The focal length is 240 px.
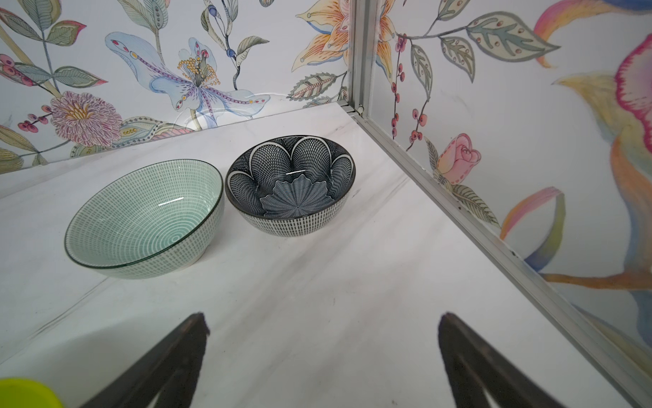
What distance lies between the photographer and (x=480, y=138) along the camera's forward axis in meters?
0.27

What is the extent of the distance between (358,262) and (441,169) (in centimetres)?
20.8

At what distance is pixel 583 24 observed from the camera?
17.3cm

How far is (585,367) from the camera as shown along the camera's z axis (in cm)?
16.0

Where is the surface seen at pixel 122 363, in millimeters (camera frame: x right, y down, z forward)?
(-142, 104, 168)

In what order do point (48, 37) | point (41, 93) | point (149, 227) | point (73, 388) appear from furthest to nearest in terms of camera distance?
point (41, 93) → point (48, 37) → point (149, 227) → point (73, 388)

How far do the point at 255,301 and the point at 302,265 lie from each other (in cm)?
4.7

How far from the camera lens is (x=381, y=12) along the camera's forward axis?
0.37 m

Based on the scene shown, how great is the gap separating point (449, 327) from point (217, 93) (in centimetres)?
46.5

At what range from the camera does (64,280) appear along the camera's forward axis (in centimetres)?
21.1

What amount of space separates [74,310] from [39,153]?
1.144ft

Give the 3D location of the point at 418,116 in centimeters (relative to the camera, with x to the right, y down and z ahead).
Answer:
(13.9, -12.4, 35.9)

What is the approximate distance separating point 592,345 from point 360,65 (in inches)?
17.52

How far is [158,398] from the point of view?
0.07m

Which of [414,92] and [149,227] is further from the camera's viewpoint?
[414,92]

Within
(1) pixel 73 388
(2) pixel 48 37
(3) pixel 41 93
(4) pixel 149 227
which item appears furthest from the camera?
(3) pixel 41 93

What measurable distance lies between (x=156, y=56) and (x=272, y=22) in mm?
189

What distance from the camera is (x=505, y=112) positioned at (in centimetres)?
24.0

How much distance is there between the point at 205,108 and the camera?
1.387ft

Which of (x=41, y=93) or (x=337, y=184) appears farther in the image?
(x=41, y=93)

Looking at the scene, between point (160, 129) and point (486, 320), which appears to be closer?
point (486, 320)

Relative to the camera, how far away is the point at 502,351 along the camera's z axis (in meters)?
0.17

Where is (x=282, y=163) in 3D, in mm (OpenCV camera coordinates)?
(-47, -42, 254)
